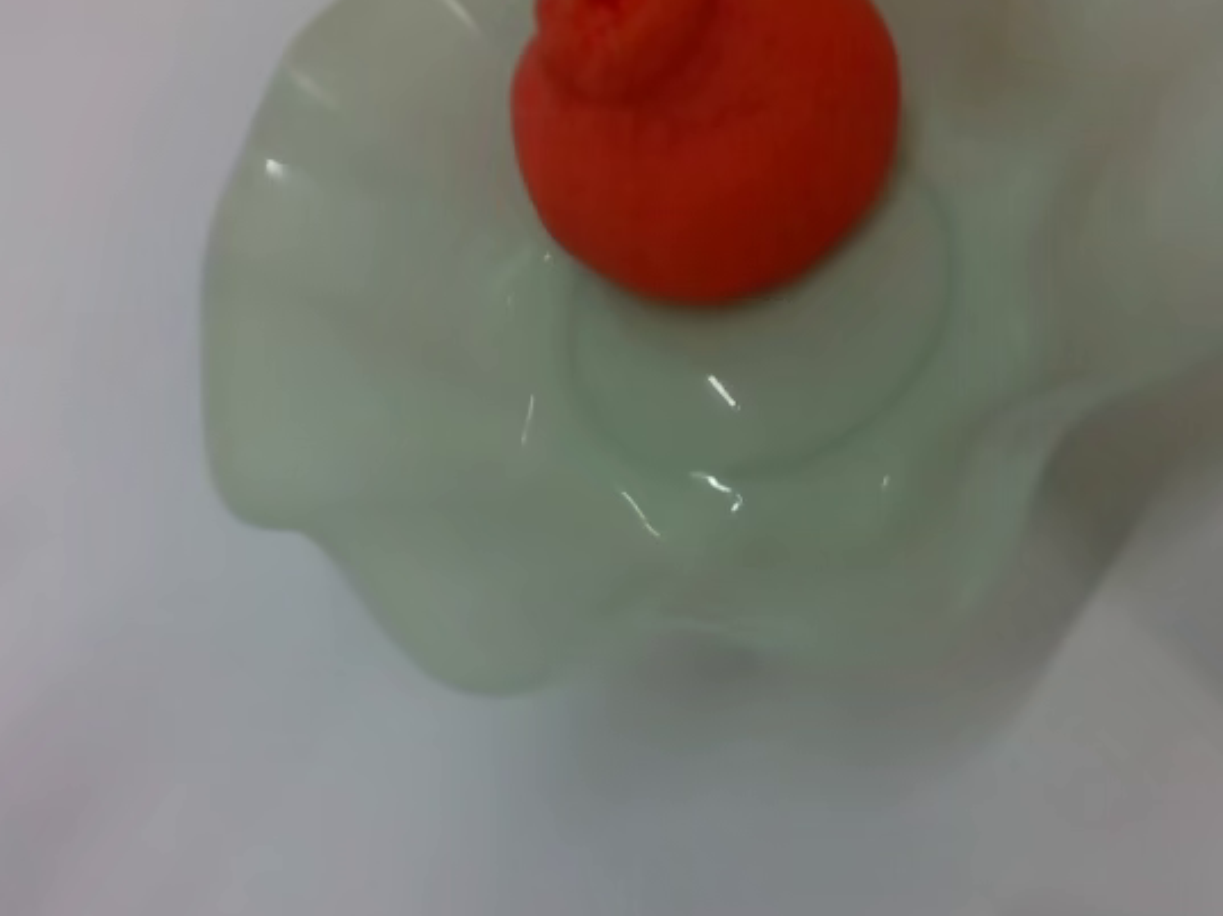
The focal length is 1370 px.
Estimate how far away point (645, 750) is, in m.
0.272
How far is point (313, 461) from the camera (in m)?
0.283
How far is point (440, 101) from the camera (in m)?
0.327
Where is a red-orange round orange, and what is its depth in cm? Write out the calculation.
Pixel: (704, 96)
Opposite edges: (513, 107), (900, 107)
Apparent span = 900 − 513 = 387 px
Physical span ≈ 8.1 cm
Depth = focal length × physical span / apparent span = 1370 × 8.1 / 387 = 28.7 cm
